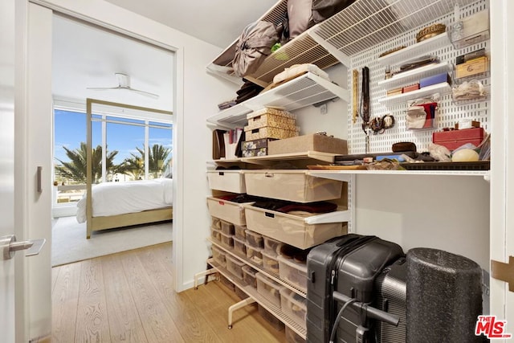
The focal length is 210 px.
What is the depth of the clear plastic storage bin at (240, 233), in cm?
176.4
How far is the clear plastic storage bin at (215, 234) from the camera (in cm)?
205.8
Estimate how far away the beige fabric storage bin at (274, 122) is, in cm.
164.9
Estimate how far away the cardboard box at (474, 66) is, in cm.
86.6
